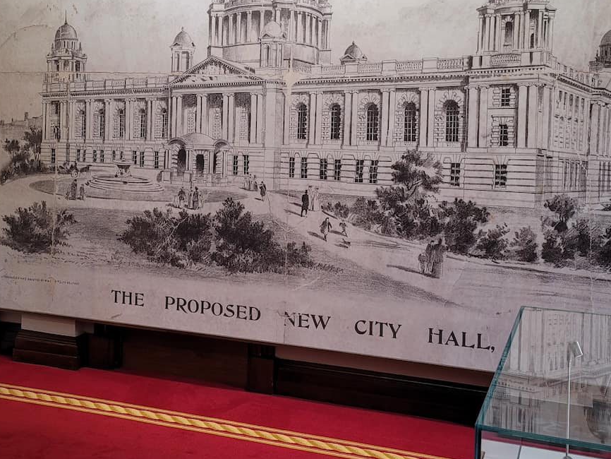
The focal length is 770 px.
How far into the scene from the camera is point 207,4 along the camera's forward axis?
5187 millimetres

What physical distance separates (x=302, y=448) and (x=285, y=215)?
147 centimetres

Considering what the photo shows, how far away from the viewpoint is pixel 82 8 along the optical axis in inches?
217

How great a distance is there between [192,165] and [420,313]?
6.09 ft

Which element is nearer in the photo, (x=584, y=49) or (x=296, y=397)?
(x=584, y=49)

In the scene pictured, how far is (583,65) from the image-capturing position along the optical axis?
14.4 feet

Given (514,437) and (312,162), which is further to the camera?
(312,162)

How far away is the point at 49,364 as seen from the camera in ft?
19.6

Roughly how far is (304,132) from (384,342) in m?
1.45

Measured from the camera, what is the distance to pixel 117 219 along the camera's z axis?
5.59 metres

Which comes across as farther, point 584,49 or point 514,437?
point 584,49

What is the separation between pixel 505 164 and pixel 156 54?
2524mm

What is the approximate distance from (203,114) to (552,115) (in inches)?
90.7

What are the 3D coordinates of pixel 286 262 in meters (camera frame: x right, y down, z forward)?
(-0.13, 0.21, 5.16)

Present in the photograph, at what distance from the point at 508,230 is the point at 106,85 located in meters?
2.99

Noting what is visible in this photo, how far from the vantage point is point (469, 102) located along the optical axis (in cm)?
466

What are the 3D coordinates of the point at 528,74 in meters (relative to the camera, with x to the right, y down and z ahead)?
(1.32, -0.92, 4.51)

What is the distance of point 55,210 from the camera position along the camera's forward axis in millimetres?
5765

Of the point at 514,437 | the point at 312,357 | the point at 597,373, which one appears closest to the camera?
the point at 514,437

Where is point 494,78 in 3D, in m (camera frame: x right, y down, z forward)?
(1.14, -0.91, 4.59)

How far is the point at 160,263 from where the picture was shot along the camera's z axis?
18.1ft

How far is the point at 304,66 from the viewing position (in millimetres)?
4984

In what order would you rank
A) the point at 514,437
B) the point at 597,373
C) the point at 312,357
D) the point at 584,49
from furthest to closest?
the point at 312,357 > the point at 584,49 > the point at 597,373 > the point at 514,437
